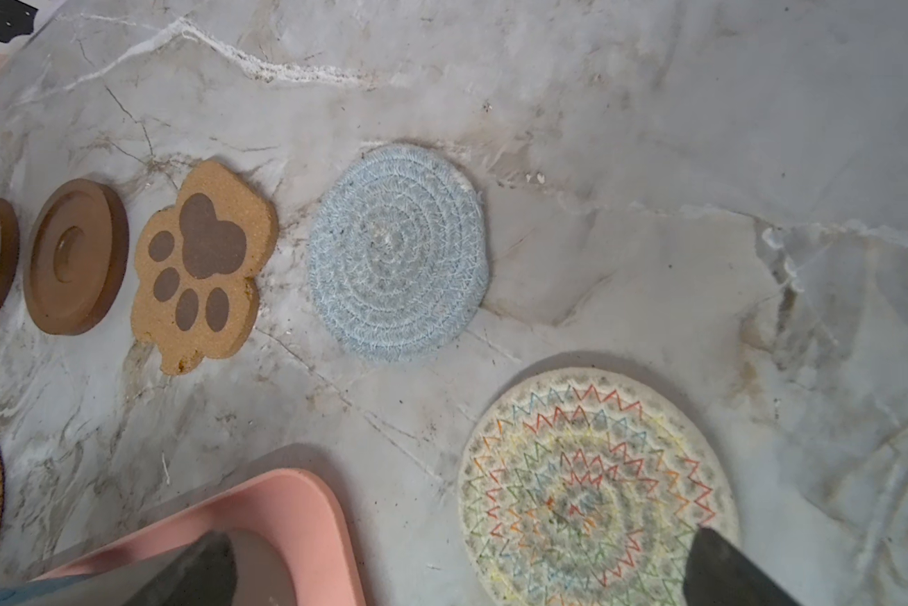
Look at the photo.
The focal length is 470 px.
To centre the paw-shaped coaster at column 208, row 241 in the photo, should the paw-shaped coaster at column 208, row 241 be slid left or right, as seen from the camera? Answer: Right.
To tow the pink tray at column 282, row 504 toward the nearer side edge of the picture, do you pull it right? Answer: No.
